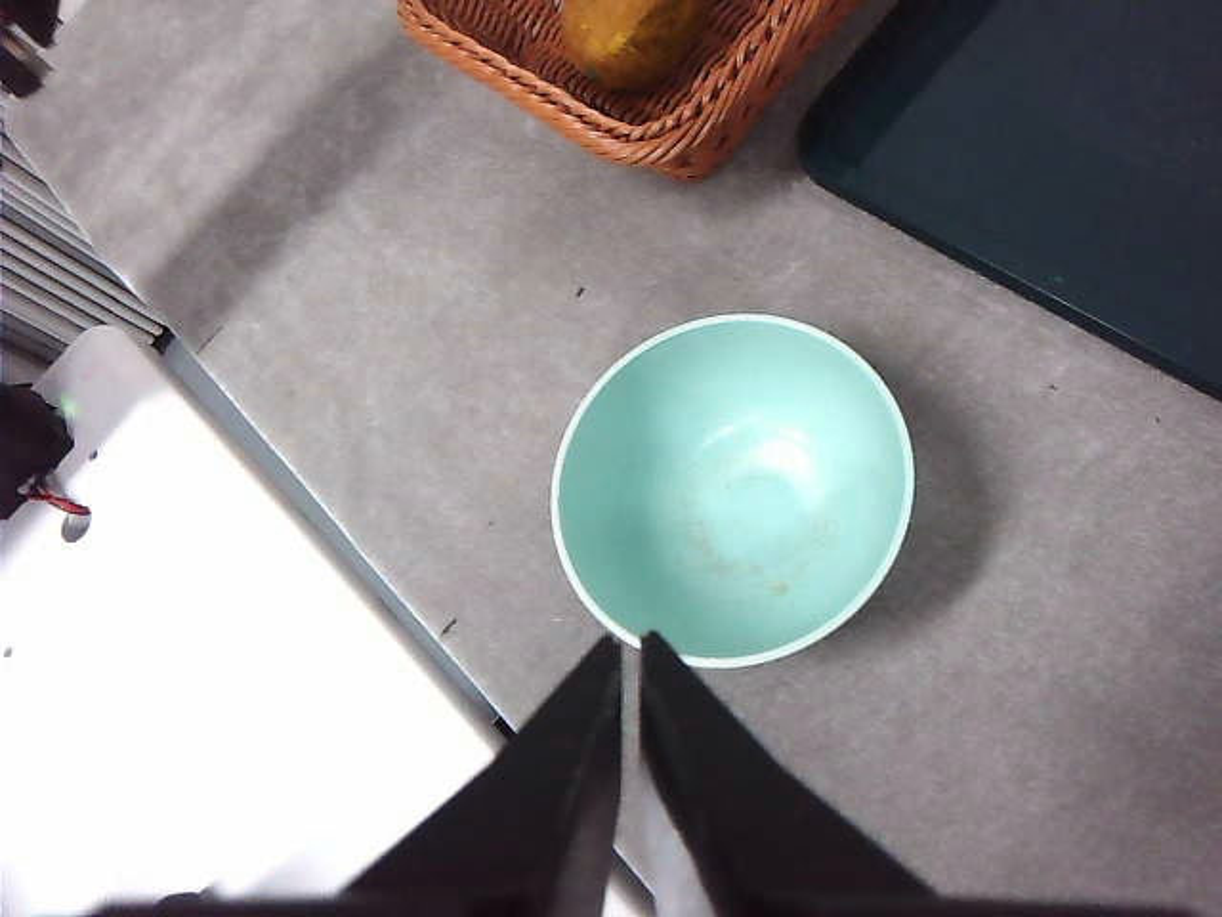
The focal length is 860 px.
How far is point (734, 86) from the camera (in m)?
0.322
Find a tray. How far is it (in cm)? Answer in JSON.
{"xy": [1049, 153], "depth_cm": 33.4}
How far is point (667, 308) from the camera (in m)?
0.374
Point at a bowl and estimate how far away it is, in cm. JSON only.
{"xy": [736, 490], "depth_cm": 33.4}
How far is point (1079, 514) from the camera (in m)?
0.293
